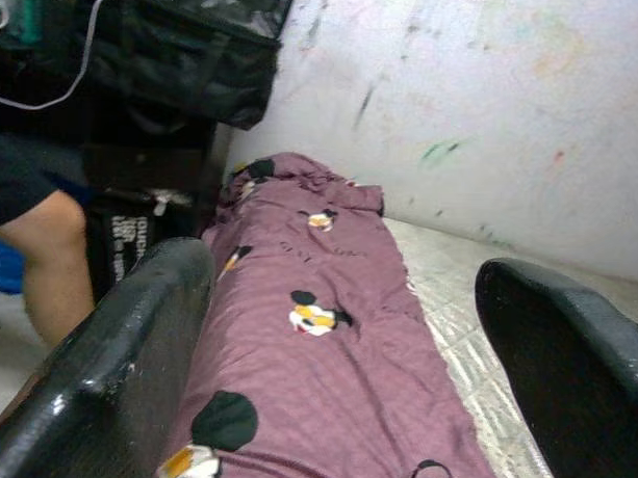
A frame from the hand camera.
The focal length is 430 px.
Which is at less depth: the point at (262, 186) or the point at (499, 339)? the point at (499, 339)
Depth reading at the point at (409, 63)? 1.36 m
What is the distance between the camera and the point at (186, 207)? 1.14 m
